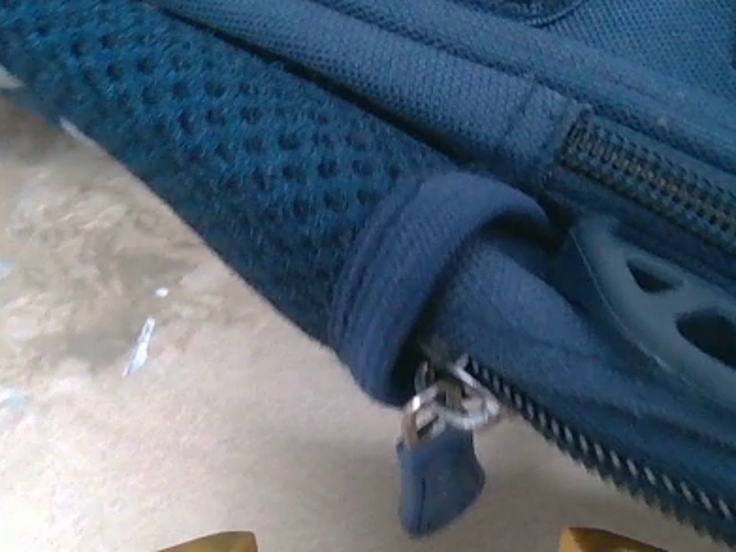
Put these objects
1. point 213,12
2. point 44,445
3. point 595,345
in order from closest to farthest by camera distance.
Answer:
point 595,345 → point 213,12 → point 44,445

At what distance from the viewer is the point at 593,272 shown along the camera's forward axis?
0.074 m

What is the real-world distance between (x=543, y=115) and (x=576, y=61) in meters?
0.010

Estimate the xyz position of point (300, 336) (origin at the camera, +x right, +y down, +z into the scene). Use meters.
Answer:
(-0.013, 0.012, 0.145)

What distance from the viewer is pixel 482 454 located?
132 millimetres

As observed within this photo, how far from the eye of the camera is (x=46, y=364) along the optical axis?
145 mm

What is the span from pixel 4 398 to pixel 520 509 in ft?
0.320

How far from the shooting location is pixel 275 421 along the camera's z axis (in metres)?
0.137

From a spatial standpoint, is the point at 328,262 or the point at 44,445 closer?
the point at 328,262

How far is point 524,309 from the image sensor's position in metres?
0.070

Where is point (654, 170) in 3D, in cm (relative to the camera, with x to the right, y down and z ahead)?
(3.3, -1.2, 8.3)

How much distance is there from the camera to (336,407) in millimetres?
138

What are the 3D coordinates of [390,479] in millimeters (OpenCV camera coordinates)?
(4, 36, 130)

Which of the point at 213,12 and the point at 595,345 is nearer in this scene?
the point at 595,345

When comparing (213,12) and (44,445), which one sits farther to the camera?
(44,445)

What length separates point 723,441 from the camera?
6.5cm

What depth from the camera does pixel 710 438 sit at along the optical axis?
6.5 centimetres

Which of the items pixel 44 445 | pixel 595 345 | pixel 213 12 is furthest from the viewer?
pixel 44 445

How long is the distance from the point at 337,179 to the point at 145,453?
0.082 meters

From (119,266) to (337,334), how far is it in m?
0.094

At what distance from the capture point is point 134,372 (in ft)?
0.470
